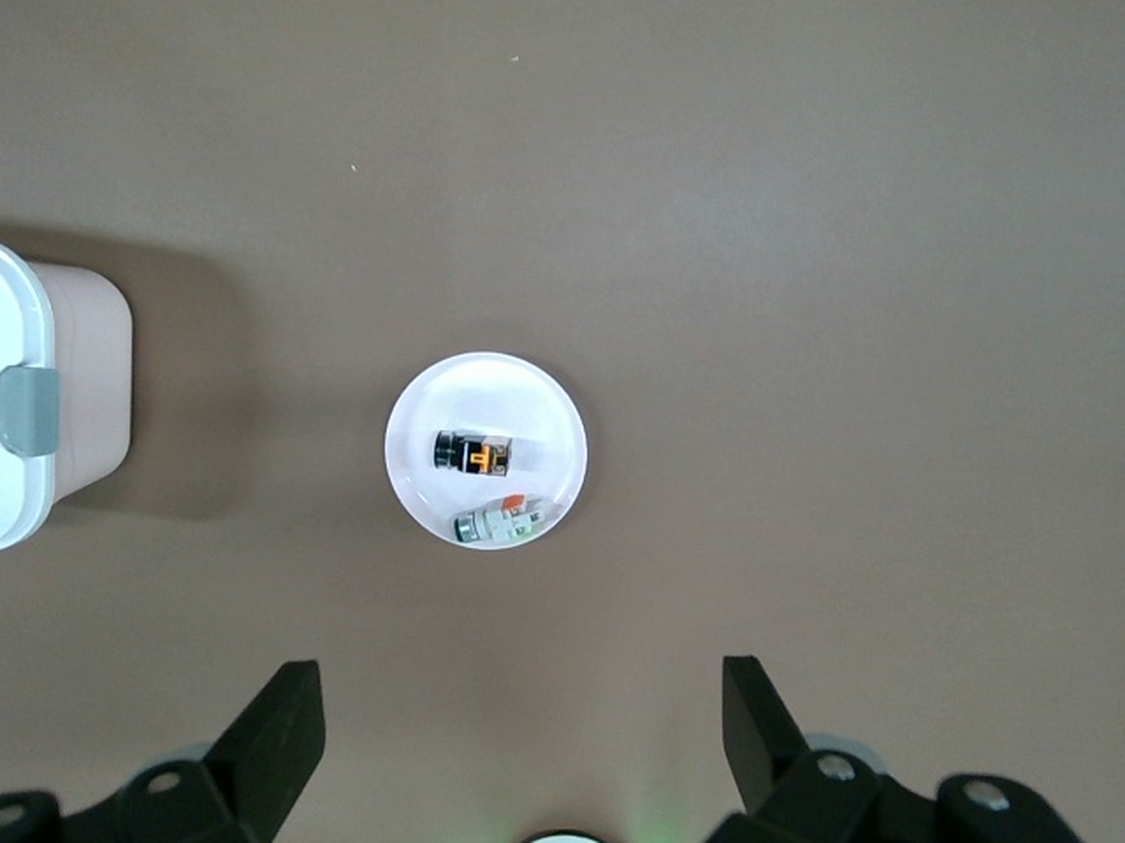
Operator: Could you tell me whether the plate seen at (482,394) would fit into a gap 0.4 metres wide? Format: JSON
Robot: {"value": true}
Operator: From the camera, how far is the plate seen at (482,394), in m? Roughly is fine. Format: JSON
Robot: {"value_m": 0.62}
